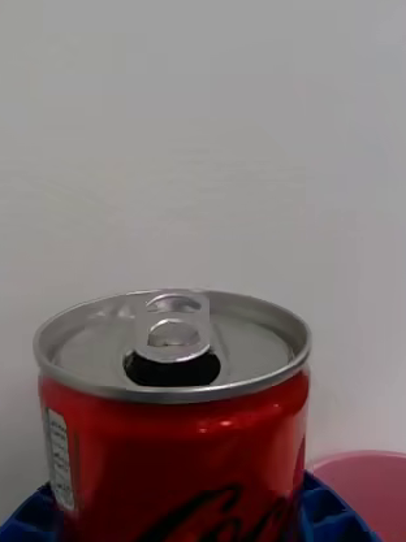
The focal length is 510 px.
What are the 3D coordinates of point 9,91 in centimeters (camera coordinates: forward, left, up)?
(14.0, 5.2, 4.7)

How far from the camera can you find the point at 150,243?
7.10 inches

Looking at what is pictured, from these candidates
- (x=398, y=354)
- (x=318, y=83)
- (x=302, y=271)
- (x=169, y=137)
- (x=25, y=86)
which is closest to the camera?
(x=25, y=86)

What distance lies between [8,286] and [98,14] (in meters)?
0.08

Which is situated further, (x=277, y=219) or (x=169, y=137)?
(x=277, y=219)

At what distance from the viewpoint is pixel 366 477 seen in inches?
12.92

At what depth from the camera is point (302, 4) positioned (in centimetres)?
19.6

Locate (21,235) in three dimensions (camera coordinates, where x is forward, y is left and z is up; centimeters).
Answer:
(15.2, 5.4, 1.0)

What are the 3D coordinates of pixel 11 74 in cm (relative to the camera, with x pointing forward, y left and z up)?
(13.9, 5.1, 5.2)

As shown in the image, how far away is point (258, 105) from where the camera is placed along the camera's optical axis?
0.20 m

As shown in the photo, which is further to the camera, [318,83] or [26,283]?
[318,83]

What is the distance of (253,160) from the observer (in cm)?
20.1

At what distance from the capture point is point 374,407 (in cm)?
34.6

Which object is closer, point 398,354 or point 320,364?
point 320,364

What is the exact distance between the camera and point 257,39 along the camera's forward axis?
18.7 cm

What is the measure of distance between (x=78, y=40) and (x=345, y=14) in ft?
0.38

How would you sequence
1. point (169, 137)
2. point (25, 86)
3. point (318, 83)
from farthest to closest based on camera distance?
point (318, 83), point (169, 137), point (25, 86)

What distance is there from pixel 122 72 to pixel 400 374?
0.29 metres

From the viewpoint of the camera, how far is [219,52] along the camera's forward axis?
178 millimetres

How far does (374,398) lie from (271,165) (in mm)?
204

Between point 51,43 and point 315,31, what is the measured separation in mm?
107

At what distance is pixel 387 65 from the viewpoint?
23.9 centimetres

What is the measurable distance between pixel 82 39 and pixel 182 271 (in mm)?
83
